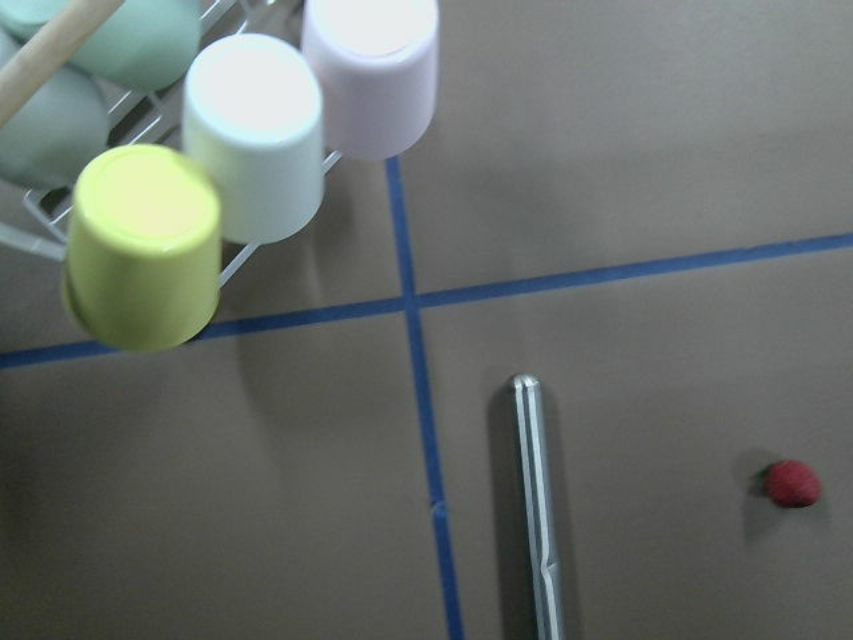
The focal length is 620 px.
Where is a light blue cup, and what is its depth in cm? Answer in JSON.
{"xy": [51, 139], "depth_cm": 31.4}
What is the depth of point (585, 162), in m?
0.423
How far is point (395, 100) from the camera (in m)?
0.301
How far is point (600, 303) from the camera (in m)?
0.415
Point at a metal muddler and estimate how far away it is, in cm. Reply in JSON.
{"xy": [525, 387], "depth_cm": 39.1}
